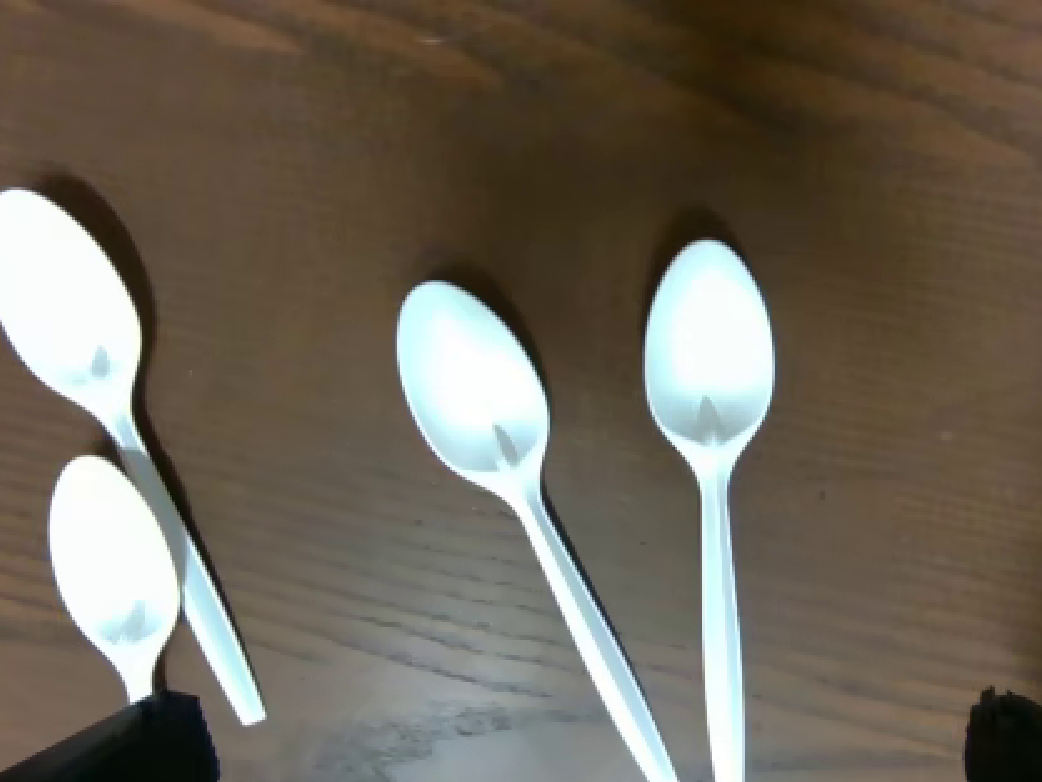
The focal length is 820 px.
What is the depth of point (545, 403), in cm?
23.5
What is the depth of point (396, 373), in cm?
24.3
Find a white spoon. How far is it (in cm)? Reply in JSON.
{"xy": [108, 545], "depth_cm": 23.6}
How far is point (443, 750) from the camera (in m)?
0.250
